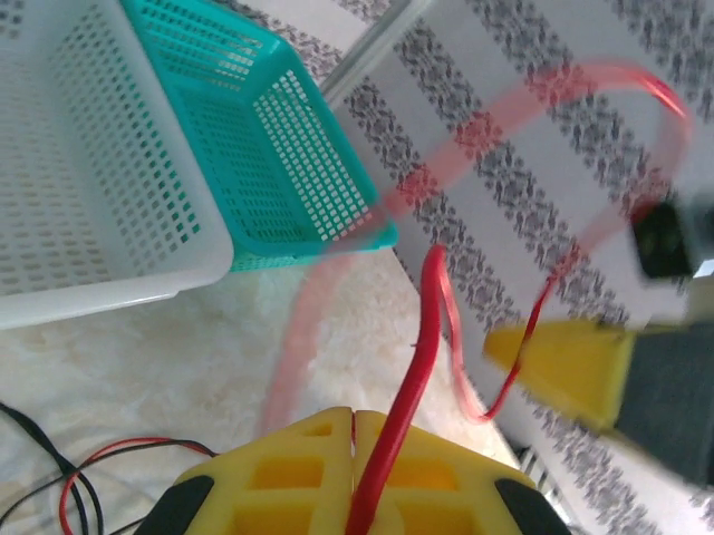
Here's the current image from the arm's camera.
Find the depth of point (511,93).
Answer: 26.4in.
Need depth of point (600,89) from the camera.
Answer: 23.8in.
Where along the depth axis is point (504,488), counting from the camera?
Answer: 2.4in.
what is distance of point (523,147) to the camera
Answer: 26.5in.
